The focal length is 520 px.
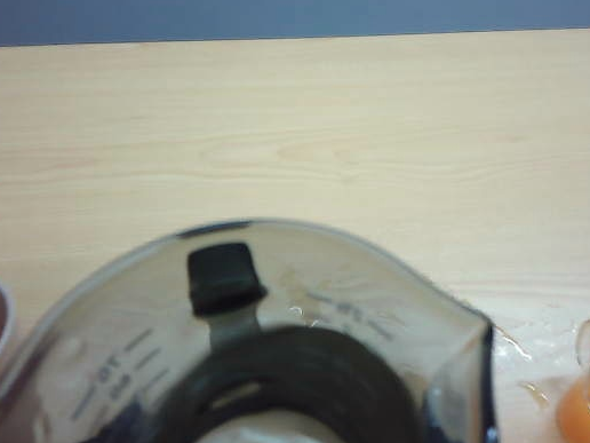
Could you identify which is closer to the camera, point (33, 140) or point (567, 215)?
point (567, 215)

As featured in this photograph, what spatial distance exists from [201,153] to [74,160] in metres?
0.102

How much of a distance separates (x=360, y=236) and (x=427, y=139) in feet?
0.436

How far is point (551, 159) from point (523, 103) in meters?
0.082

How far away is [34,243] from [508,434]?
33.4 cm

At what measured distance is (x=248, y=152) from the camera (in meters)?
0.447

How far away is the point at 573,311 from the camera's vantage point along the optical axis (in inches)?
13.38

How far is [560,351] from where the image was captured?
0.321 meters

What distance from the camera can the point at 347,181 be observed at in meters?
0.424

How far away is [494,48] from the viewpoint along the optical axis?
0.565 meters

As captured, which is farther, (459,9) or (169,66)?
(459,9)

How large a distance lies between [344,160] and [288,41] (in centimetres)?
20.2

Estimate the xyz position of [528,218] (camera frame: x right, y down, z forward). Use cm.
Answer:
(18.2, -0.3, 39.6)

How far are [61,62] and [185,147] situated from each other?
192 millimetres

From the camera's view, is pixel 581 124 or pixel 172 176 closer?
pixel 172 176

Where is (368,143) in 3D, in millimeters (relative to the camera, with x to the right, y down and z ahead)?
(65, -69, 455)

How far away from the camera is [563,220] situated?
395 mm

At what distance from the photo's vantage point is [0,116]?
1.570 ft

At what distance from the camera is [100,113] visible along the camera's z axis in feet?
1.582

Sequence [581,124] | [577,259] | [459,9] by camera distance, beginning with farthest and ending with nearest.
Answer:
[459,9]
[581,124]
[577,259]

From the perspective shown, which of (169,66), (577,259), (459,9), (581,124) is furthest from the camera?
(459,9)

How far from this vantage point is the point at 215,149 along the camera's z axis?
450 millimetres

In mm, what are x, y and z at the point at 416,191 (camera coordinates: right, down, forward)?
(99, -24, 415)
